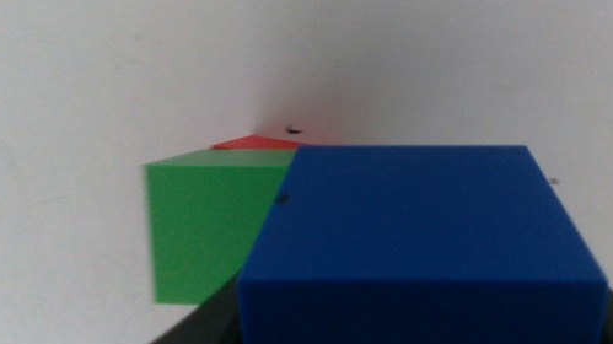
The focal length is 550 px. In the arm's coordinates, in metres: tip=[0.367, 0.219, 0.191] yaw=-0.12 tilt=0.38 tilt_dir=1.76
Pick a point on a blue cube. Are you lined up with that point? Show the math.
Blue cube: pixel (423, 263)
Where the gripper would land: (406, 294)
Offset right in the image ≈ 0.005 m
Offset up in the image ≈ 0.014 m
Image right, in the arm's axes = (cos(yaw), sin(yaw)) = (cos(-0.12), sin(-0.12)) = (0.993, -0.120)
Image up, in the arm's axes = (-sin(yaw), cos(yaw)) = (0.120, 0.993)
Move = offset right * image right + offset up * image up = 0.005 * (0.993, -0.120) + 0.014 * (0.120, 0.993) = (0.007, 0.013) m
New position = tip + move = (0.367, 0.219) + (0.007, 0.013) = (0.374, 0.232) m
Length of the move = sqrt(0.007^2 + 0.013^2) = 0.015 m
Lined up (within 0.02 m)? 0.015 < 0.02, so yes
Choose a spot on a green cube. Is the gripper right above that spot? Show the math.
Green cube: pixel (213, 186)
Where the gripper would land: (406, 294)
Offset right in the image ≈ -0.066 m
Offset up in the image ≈ 0.019 m
Image right, in the arm's axes = (cos(yaw), sin(yaw)) = (cos(-0.12), sin(-0.12)) = (0.993, -0.120)
Image up, in the arm's axes = (-sin(yaw), cos(yaw)) = (0.120, 0.993)
Move = offset right * image right + offset up * image up = -0.066 * (0.993, -0.120) + 0.019 * (0.120, 0.993) = (-0.063, 0.027) m
New position = tip + move = (0.367, 0.219) + (-0.063, 0.027) = (0.304, 0.246) m
Length of the move = sqrt((-0.063)^2 + 0.027^2) = 0.069 m
Lined up (within 0.02 m)? 0.069 >= 0.02, so no
